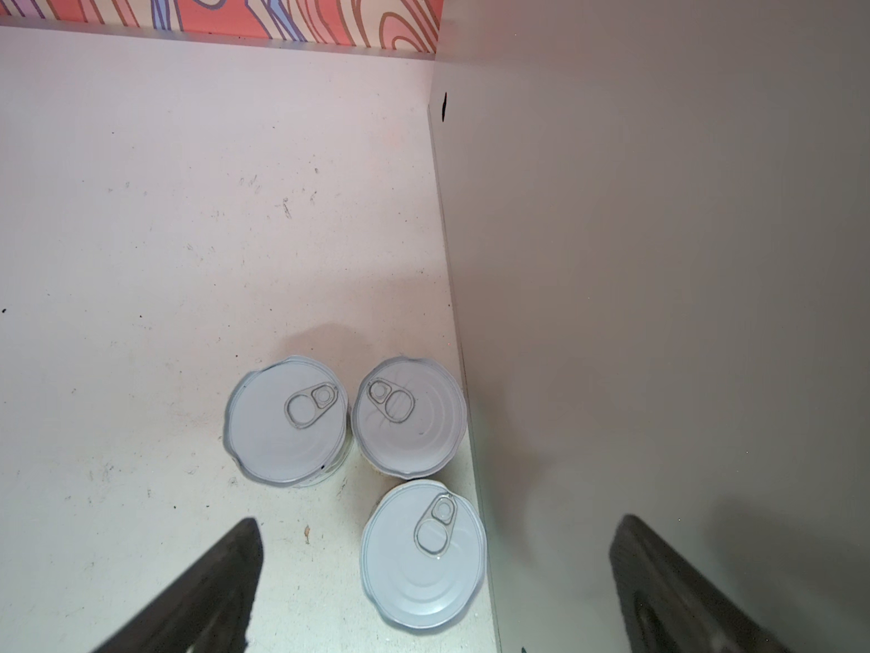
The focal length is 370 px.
What is the distance between the camera and the plastic-lidded can seen at 422,537?
(A) 8.7 inches (B) 4.6 inches (C) 2.5 inches

A

Estimate how far the plastic-lidded can seen at 422,537 sits to the left or right of the gripper tips.

Left: 0.2 inches.

